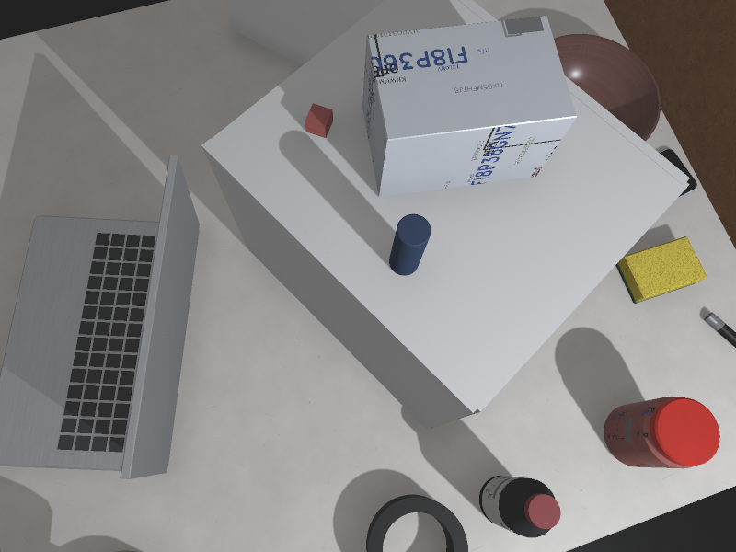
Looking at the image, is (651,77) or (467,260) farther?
(651,77)

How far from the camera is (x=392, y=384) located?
66.2 cm

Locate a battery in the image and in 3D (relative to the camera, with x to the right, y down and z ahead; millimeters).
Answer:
[721, 327], at (446, 66, 753)

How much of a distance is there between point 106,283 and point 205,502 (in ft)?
0.95

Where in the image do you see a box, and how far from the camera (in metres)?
[464, 104], 0.428 metres

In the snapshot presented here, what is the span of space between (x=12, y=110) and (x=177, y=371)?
44.3cm

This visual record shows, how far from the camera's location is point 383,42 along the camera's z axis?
44.1 cm

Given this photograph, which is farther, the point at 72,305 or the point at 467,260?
the point at 72,305

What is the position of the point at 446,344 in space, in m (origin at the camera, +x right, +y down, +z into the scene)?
(0.062, 0.054, 0.475)

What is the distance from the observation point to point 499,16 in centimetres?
89.4

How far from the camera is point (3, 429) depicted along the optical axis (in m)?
0.68

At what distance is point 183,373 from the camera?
2.365 ft

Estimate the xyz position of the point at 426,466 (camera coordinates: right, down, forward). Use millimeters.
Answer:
(69, 224, 702)

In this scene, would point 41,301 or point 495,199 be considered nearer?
point 495,199

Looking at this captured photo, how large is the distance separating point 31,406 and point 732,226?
3.458ft

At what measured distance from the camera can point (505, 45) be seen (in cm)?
44.4

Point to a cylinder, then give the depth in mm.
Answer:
[409, 244], 420 mm

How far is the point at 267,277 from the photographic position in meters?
0.76

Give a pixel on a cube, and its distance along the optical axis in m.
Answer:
(319, 120), 0.508 m

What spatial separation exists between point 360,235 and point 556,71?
7.69 inches

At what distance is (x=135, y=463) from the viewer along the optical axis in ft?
1.71
